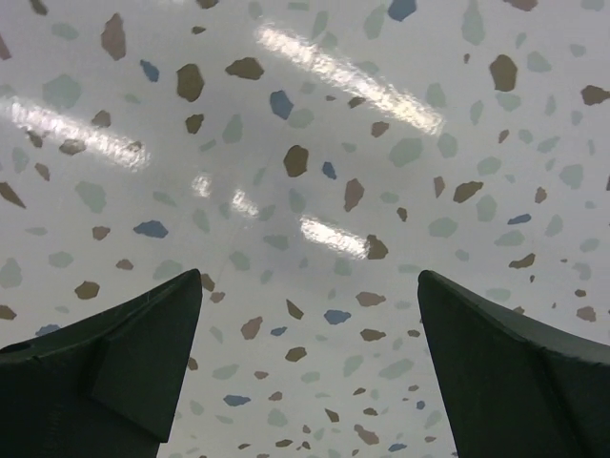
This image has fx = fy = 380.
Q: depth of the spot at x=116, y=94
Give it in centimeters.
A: 19.7 cm
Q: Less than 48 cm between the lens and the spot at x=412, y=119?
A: Yes
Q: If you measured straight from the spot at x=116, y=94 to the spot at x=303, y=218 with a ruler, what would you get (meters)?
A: 0.123 m
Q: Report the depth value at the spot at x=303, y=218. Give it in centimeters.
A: 23.5 cm
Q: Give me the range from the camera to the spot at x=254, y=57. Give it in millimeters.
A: 198 mm
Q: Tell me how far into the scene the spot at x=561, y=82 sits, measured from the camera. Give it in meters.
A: 0.220 m
